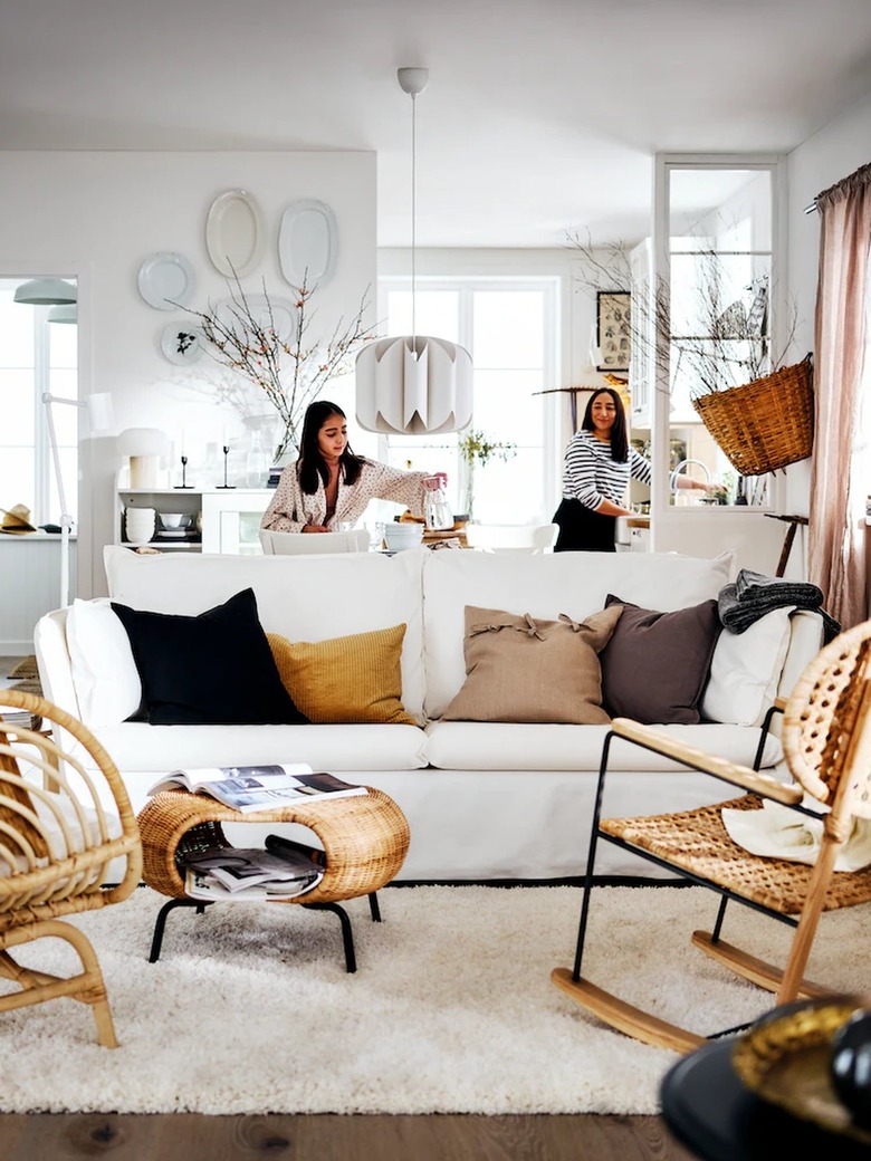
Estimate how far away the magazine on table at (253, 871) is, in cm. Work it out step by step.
Opposite edges: (184, 874), (323, 874)
Physical size ≈ 29.0 cm
Apparent size = 323 - 184 = 139 px
Focal length ≈ 1230 px
Depth = focal length × physical size / apparent size = 1230 × 29.0 / 139 = 256.6 cm
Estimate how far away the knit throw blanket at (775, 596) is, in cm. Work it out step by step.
Opposite edges: (717, 611), (839, 624)
Physical size ≈ 33.4 cm
Apparent size = √((839 - 717)² + (624 - 611)²) = 123 px
Depth = focal length × physical size / apparent size = 1230 × 33.4 / 123 = 334.0 cm
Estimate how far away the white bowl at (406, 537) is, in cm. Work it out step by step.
Opposite edges: (383, 537), (423, 537)
Physical size ≈ 15.7 cm
Apparent size = 423 - 383 = 40 px
Depth = focal length × physical size / apparent size = 1230 × 15.7 / 40 = 482.8 cm
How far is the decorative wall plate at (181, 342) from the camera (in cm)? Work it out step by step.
Opposite edges: (159, 344), (202, 344)
Physical size ≈ 24.3 cm
Apparent size = 202 - 159 = 43 px
Depth = focal length × physical size / apparent size = 1230 × 24.3 / 43 = 695.1 cm
